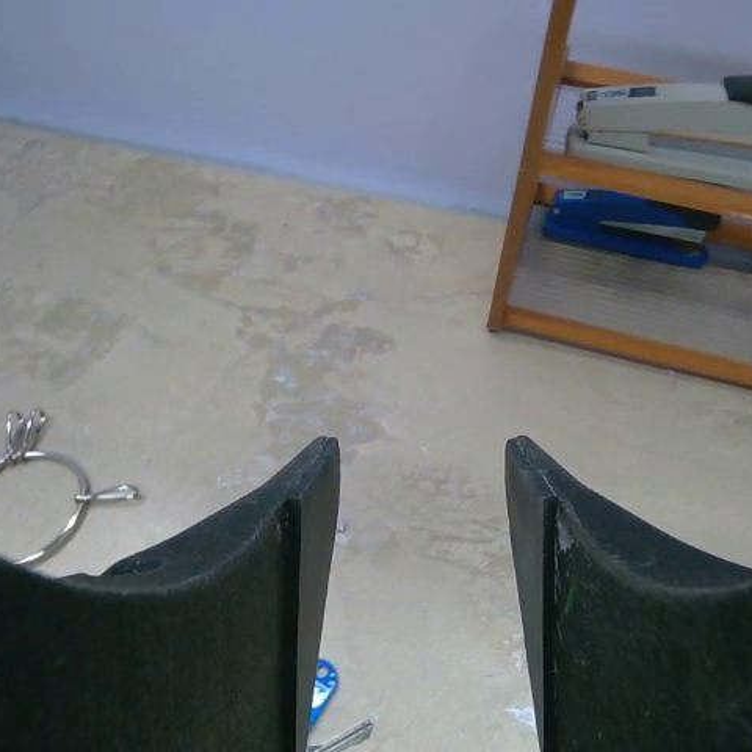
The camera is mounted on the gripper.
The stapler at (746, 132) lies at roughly 36 cm from the camera.
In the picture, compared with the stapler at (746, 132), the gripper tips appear lower.
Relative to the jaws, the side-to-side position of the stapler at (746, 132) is 19 cm to the right.
